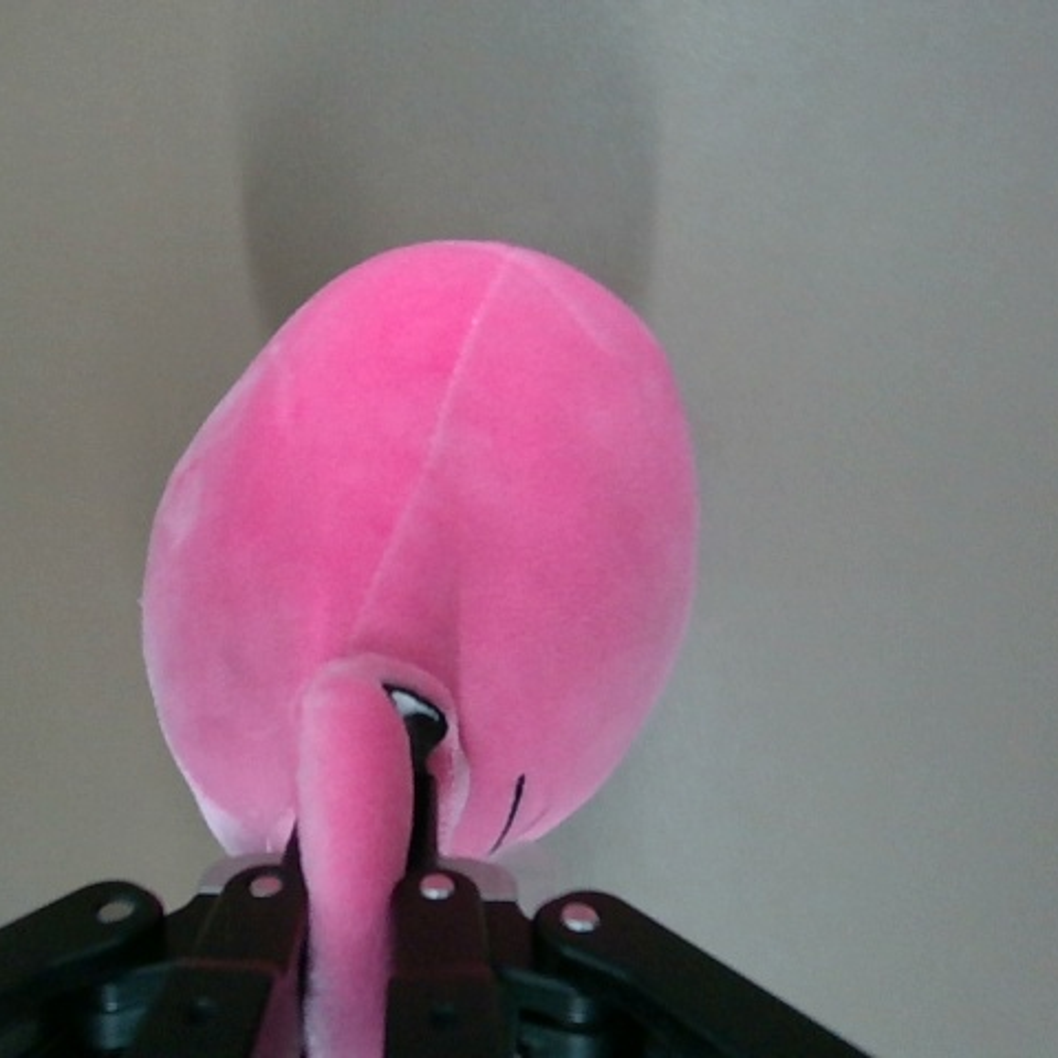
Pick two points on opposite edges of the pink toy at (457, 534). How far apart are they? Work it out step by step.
Physical size ≈ 15.7 cm
Opposite edges: (214, 832), (636, 317)
Apparent size = √((636 − 214)² + (832 − 317)²) = 666 px
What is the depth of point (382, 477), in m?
0.170
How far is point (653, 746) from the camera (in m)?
0.412
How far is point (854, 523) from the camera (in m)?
0.350
